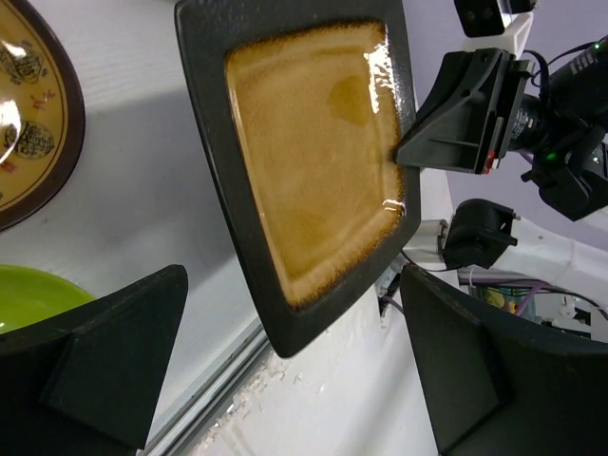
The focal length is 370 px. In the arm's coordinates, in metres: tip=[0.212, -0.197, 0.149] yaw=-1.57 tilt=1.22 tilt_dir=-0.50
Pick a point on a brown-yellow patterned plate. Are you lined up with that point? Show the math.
Brown-yellow patterned plate: pixel (41, 95)
Going straight down, the gripper lands at: (112, 270)
Gap right in the picture ~ -0.049 m
Gap up in the picture ~ 0.101 m
Picture right, in the arm's axes = (cos(yaw), sin(yaw)) = (cos(-1.57), sin(-1.57)) = (0.001, -1.000)
Picture up, in the arm's axes = (-sin(yaw), cos(yaw)) = (1.000, 0.001)
Move = gap right * picture right + gap up * picture up = -0.049 * (0.001, -1.000) + 0.101 * (1.000, 0.001) = (0.101, 0.049) m
New position = tip + move = (0.212, -0.197) + (0.101, 0.049) = (0.313, -0.148) m
Distance to move = sqrt(0.101**2 + 0.049**2) = 0.112 m
Lined up (within 0.02 m)? 0.112 >= 0.02, so no
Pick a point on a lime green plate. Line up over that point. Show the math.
Lime green plate: pixel (34, 294)
Going straight down, the gripper lands at: (112, 270)
Gap right in the picture ~ -0.046 m
Gap up in the picture ~ -0.012 m
Picture right, in the arm's axes = (cos(yaw), sin(yaw)) = (cos(-1.57), sin(-1.57)) = (0.001, -1.000)
Picture up, in the arm's axes = (-sin(yaw), cos(yaw)) = (1.000, 0.001)
Move = gap right * picture right + gap up * picture up = -0.046 * (0.001, -1.000) + (-0.012) * (1.000, 0.001) = (-0.012, 0.046) m
New position = tip + move = (0.212, -0.197) + (-0.012, 0.046) = (0.200, -0.151) m
Distance to move = sqrt((-0.012)**2 + 0.046**2) = 0.048 m
Lined up before the move (within 0.02 m)? 0.048 >= 0.02, so no
